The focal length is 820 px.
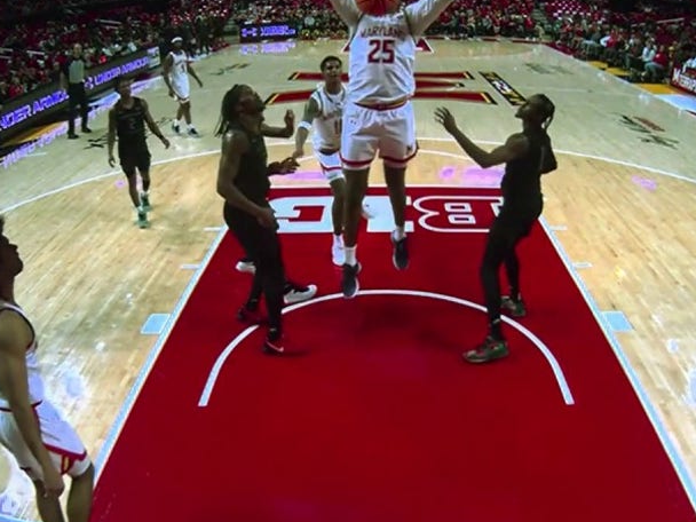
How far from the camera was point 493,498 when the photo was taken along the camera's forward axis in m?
4.60

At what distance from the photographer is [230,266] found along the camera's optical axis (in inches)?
326

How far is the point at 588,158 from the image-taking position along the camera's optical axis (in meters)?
12.3

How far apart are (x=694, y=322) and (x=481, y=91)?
12.5 m

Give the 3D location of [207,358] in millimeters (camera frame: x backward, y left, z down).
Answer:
(-6371, 1041, 744)

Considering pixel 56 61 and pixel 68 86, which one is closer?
pixel 68 86

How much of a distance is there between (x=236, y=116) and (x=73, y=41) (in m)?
23.1

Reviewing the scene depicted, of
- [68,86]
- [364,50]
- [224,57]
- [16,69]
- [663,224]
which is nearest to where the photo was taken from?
[364,50]

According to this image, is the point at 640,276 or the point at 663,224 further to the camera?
the point at 663,224

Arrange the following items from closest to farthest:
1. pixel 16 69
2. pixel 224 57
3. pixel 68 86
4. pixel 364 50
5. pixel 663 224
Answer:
1. pixel 364 50
2. pixel 663 224
3. pixel 68 86
4. pixel 16 69
5. pixel 224 57

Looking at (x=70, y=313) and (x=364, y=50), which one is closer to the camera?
(x=364, y=50)

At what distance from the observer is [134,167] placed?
928cm

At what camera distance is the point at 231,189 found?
18.1 feet

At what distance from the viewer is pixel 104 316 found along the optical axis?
7334mm

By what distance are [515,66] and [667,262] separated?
50.5 ft

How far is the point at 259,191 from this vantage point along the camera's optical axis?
5.92 meters

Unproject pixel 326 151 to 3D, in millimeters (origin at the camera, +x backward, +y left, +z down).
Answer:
(-8295, 190, -1087)

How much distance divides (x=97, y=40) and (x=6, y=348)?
2340 cm

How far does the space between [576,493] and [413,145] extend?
120 inches

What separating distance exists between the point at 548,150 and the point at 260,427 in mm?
2779

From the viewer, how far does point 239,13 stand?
1263 inches

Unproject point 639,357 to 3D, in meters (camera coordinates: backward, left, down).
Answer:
(-6.15, -2.26, 0.75)

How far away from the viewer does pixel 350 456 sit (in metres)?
5.08
